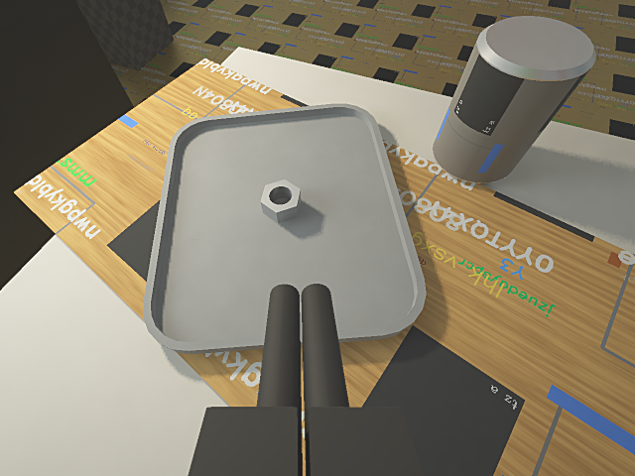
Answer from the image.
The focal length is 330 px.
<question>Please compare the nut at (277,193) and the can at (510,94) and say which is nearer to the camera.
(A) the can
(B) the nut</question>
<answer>A</answer>
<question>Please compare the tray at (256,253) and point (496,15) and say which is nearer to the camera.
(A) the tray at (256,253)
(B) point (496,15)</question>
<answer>A</answer>
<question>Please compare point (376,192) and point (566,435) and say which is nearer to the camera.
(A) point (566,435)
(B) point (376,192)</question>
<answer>A</answer>
